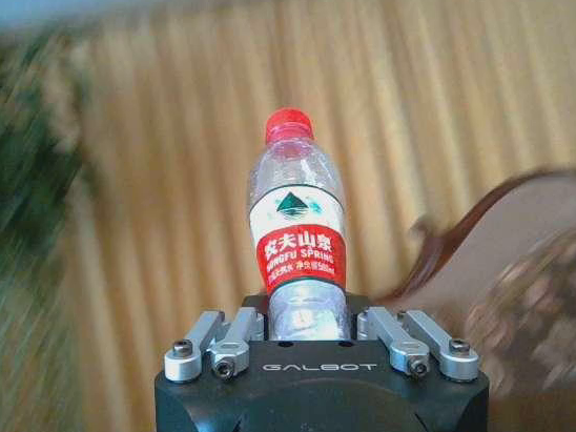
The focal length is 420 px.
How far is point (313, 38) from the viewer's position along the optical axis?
160.8cm

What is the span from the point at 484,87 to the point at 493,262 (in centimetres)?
77.4

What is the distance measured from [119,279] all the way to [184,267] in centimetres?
25.1

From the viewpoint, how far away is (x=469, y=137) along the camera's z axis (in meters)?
1.598

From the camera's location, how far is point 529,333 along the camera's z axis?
39.81 inches

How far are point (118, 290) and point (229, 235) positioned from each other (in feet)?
1.549

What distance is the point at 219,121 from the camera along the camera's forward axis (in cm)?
159.3

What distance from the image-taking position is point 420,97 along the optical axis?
62.72 inches

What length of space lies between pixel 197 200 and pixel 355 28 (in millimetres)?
907

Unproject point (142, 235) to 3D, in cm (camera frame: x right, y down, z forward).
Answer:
(-56.0, 7.7, 158.9)

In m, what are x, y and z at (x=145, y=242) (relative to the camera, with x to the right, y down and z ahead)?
(-0.547, 0.101, 1.586)

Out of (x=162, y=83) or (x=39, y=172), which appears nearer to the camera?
(x=39, y=172)

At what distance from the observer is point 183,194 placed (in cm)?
158.6

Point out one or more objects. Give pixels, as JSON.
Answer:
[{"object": "bottle", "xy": [296, 227]}]

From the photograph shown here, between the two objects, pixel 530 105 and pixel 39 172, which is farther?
pixel 530 105

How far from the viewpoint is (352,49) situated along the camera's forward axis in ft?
5.238

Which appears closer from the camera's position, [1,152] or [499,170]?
[1,152]

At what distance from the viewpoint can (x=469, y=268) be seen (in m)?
1.201
